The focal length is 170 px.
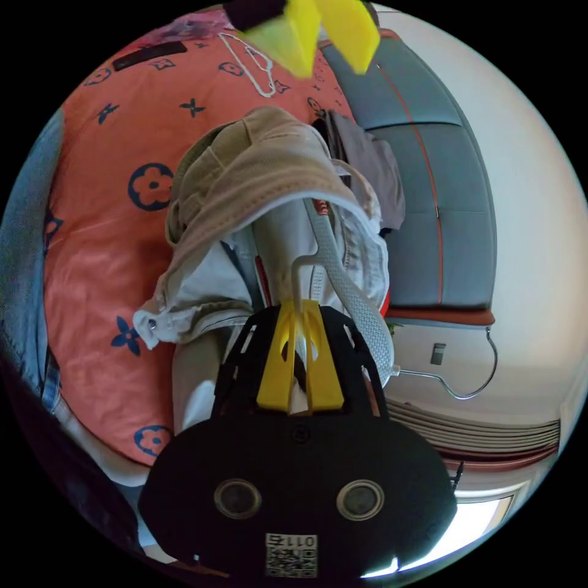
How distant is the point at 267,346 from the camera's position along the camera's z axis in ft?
0.263

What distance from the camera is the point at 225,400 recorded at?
59mm

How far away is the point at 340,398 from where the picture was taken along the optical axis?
59 mm

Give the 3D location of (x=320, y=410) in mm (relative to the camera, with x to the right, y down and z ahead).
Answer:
(9, 42, 57)

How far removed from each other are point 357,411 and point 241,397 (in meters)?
0.045

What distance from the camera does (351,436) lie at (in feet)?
0.139

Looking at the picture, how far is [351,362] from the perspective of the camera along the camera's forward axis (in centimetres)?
7.2

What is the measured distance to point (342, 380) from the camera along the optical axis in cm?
6.6

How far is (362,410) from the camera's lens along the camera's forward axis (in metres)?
0.054

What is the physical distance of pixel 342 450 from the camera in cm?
3.9

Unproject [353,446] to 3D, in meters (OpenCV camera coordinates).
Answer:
(0.018, 0.045, 0.039)

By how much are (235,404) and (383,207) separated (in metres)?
0.530

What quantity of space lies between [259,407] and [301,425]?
19 mm

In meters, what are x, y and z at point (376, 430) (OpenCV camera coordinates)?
(0.027, 0.043, 0.043)

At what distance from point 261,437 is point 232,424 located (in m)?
0.011

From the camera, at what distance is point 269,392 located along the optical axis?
2.44 inches
